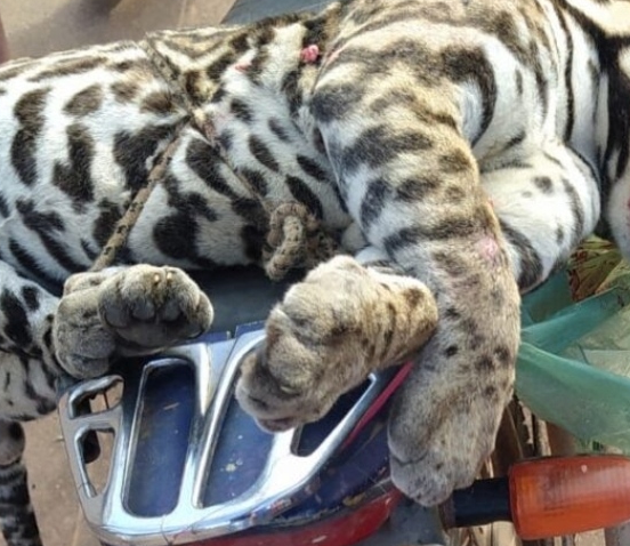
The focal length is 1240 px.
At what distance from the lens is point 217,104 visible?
186 cm

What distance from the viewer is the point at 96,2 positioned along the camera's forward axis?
434 centimetres

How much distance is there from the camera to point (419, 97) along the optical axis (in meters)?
1.72

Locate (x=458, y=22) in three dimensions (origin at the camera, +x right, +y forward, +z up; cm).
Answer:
(21, 184, 37)

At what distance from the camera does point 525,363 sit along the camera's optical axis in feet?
5.70

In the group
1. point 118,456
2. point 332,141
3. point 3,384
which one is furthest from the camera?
point 3,384

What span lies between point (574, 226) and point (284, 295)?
0.53 metres

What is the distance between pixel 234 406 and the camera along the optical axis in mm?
1452

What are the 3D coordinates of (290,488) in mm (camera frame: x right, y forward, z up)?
(-26, 1332, -230)

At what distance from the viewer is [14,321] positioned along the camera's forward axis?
5.87 ft

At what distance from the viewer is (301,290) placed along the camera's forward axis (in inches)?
56.7

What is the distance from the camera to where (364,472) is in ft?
4.88

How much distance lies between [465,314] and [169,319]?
1.21ft

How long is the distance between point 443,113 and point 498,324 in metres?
0.33

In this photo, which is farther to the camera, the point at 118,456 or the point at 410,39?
the point at 410,39

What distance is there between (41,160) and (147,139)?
0.15 m

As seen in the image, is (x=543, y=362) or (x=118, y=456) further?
(x=543, y=362)

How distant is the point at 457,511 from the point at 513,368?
0.72 feet

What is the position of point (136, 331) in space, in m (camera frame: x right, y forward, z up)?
(-0.21, 1.51, -0.07)

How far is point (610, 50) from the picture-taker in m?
2.00

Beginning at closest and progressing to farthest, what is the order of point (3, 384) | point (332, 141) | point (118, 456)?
point (118, 456) < point (332, 141) < point (3, 384)

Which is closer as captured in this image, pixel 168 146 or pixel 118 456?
pixel 118 456

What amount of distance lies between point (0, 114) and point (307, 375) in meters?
0.77
